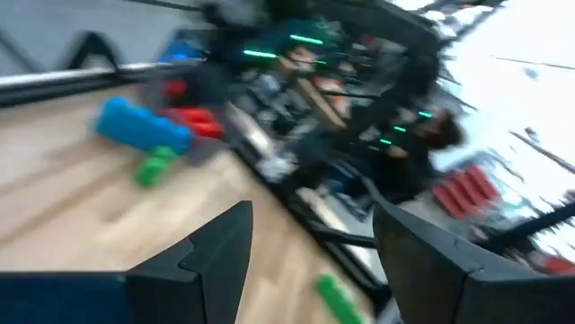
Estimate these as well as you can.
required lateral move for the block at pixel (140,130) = left
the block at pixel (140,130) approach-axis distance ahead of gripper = 32.7 cm
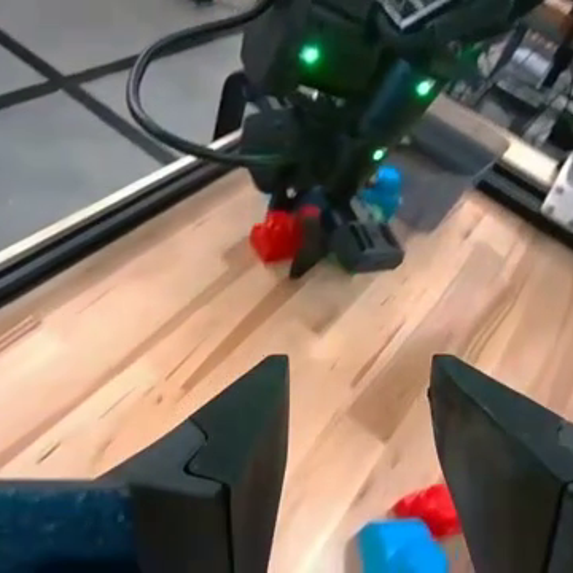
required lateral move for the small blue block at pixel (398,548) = right
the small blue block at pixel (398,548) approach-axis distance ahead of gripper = 13.3 cm
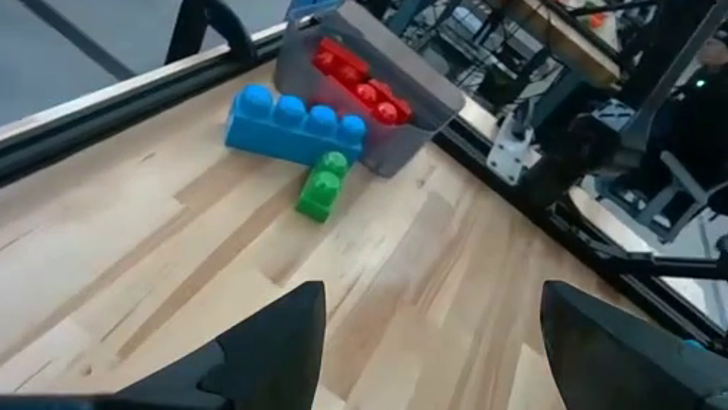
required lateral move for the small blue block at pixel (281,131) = left
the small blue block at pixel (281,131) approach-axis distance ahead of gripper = 33.9 cm
